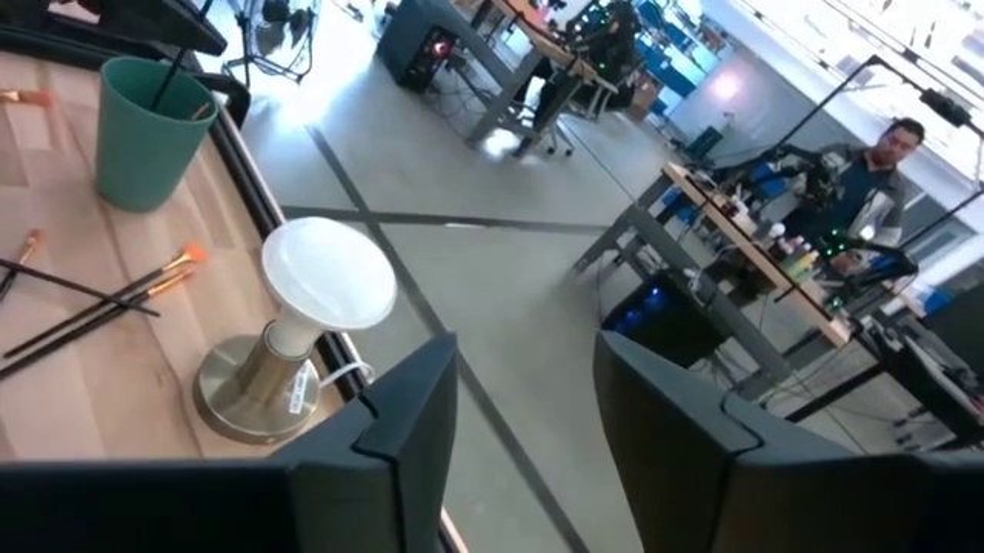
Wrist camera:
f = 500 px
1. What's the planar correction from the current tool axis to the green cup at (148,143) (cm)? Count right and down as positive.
(-30.0, -1.0)
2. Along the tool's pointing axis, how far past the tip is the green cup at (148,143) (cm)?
33.5
